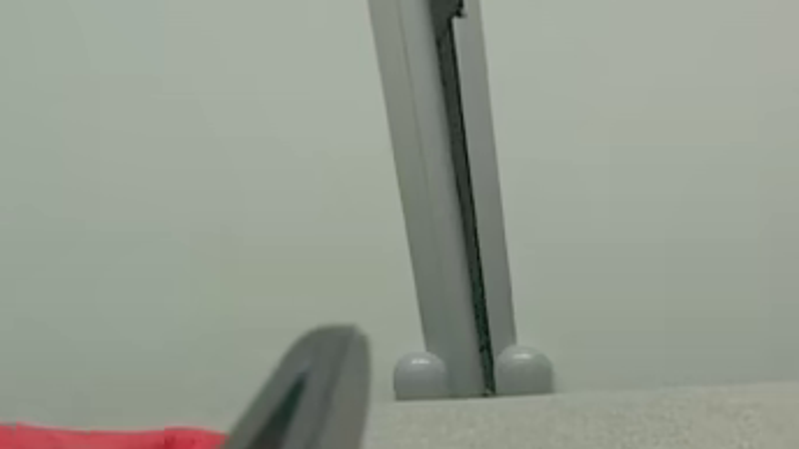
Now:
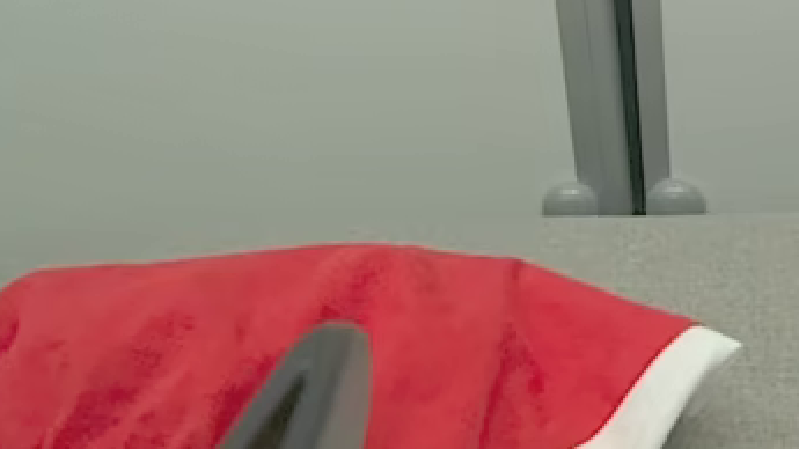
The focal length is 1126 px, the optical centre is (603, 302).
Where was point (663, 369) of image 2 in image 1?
out of view
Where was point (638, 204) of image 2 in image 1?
[485, 374]
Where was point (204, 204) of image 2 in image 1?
[45, 382]
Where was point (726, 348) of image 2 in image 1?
out of view
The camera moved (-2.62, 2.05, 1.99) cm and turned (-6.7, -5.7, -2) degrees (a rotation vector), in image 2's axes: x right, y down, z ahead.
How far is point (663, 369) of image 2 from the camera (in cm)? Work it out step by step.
Same point in image 1: out of view, so can't triangulate
Depth ≈ 28.2 cm
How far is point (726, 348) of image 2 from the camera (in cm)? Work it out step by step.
Same point in image 1: out of view, so can't triangulate
Depth ≈ 28.6 cm
